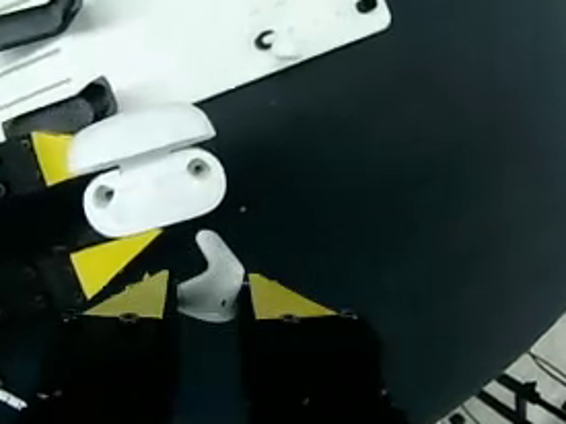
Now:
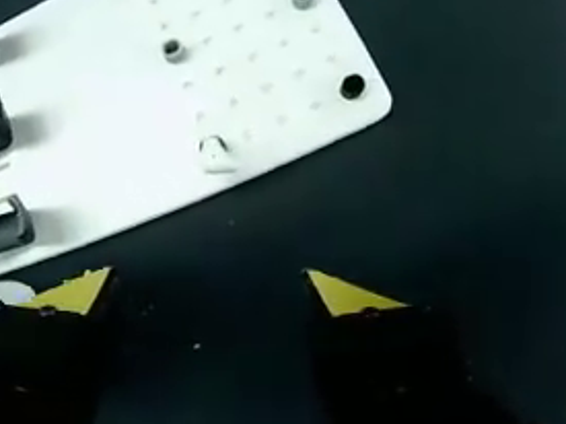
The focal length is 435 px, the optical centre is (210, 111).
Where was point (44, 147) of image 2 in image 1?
[105, 32]
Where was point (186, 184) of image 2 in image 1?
[241, 67]
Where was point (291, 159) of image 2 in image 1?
[320, 53]
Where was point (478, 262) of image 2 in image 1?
[442, 143]
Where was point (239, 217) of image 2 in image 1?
[280, 97]
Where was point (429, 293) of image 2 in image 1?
[411, 163]
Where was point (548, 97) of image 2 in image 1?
[490, 33]
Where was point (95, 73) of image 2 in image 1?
out of view
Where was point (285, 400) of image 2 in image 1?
[314, 250]
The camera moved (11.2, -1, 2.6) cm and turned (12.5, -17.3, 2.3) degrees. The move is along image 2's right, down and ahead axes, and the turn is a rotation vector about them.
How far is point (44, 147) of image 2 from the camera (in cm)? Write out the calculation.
Same point in image 1: (105, 32)
Lens distortion: too large to triangulate
Depth ≈ 24.5 cm
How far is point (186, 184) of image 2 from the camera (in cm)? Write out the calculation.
Same point in image 1: (241, 67)
Lens distortion: small
Corrected for the turn = (241, 67) rotated by (-12.5, 17.3, -2.3) degrees = (381, 159)
Parallax in x = 381 - 186 = 195 px
Pixels from centre = 381 - 210 = 171 px
Depth = (focal length * move right - pixels from centre * move ahead) / parallax = (435 * 11.2 - 171 * 2.6) / 195 = (4872 - 444.6) / 195 = 4427.4 / 195 = 22.7 cm
